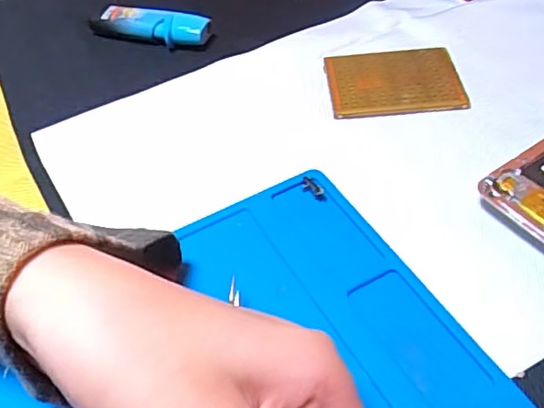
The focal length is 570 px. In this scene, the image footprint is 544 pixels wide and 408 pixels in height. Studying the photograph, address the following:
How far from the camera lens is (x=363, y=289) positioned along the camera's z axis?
235mm

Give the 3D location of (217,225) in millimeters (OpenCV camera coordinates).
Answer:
(-25, 10, 262)

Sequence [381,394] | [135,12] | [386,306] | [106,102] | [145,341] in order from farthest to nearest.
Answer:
[135,12]
[106,102]
[386,306]
[381,394]
[145,341]

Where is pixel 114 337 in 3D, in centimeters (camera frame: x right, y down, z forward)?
(-4.0, 3.4, 14.6)

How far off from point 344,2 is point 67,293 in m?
0.304

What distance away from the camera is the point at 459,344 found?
21.6 centimetres

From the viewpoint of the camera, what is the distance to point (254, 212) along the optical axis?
0.873 feet

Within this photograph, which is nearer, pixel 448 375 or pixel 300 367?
pixel 300 367

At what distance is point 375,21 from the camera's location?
0.368 metres

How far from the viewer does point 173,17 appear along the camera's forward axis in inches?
14.47

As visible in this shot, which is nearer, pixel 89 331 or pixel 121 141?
pixel 89 331

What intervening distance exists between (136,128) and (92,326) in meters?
0.227

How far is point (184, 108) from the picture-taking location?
1.183ft

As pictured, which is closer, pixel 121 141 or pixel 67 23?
pixel 121 141

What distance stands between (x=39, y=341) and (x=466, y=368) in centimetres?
14.8

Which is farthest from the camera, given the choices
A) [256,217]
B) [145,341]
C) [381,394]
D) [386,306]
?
[256,217]

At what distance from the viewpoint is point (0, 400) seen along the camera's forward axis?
0.215 meters

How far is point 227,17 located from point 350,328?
0.807 ft

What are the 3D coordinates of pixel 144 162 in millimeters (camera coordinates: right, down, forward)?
(-84, -28, 374)

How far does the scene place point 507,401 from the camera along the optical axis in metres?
0.200

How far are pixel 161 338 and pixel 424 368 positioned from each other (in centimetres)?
10.9

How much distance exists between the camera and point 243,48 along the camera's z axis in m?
0.358
